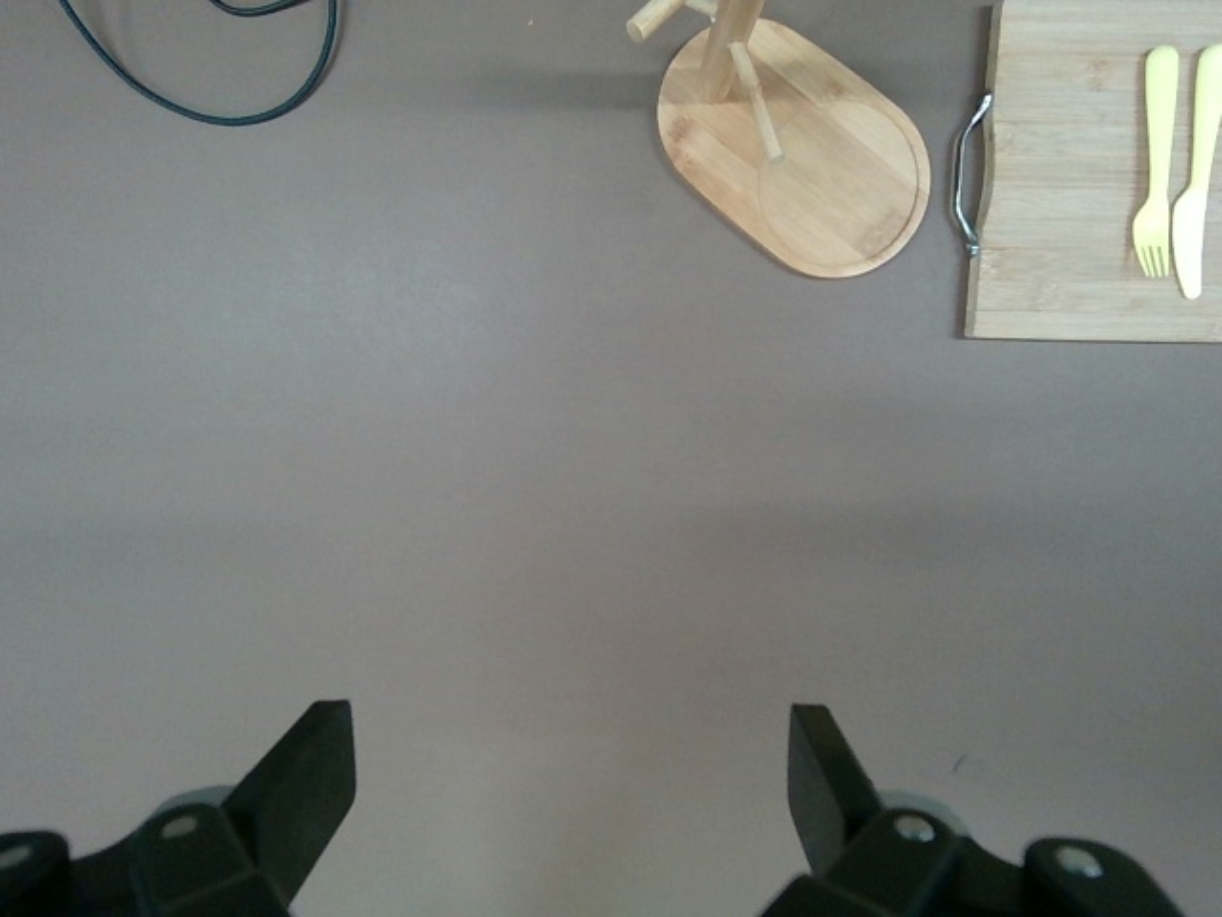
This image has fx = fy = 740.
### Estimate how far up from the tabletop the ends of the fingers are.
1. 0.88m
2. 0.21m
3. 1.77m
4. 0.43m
4

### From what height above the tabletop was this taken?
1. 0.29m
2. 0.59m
2

